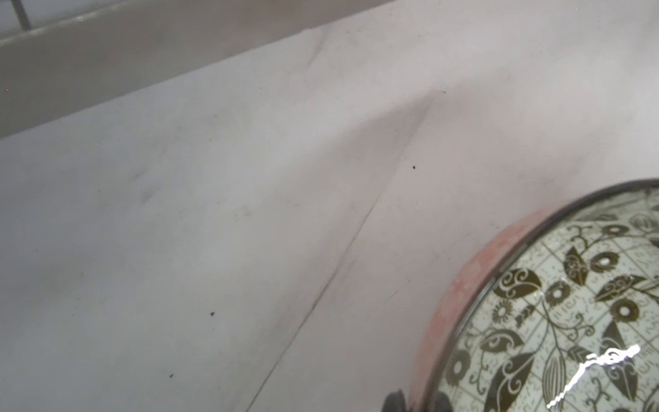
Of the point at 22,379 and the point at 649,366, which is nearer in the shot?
the point at 649,366

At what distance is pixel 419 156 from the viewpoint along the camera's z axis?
0.155 meters

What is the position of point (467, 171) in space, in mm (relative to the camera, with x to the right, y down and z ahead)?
(56, -13, 154)

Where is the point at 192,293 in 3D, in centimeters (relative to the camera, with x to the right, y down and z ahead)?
(-4.4, 2.7, 15.0)

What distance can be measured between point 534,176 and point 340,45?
3.68 inches

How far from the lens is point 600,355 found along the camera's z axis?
13.3 cm

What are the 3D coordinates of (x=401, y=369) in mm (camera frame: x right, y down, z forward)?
(27, 55, 145)

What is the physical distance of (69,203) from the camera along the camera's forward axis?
0.156m

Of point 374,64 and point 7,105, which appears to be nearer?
point 7,105

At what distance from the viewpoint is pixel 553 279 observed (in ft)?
0.444

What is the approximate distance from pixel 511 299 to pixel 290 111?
0.343 ft

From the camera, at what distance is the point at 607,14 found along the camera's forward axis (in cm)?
16.3

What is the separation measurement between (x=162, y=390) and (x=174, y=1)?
11.1 cm

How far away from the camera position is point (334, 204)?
15.3cm

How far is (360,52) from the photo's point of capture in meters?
0.161

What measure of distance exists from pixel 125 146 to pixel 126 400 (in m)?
0.078

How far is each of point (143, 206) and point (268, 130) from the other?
48 mm

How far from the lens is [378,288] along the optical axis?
0.149m

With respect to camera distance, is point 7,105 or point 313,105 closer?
point 7,105

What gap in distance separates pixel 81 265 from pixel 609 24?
0.229 m

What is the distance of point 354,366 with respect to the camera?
146 millimetres
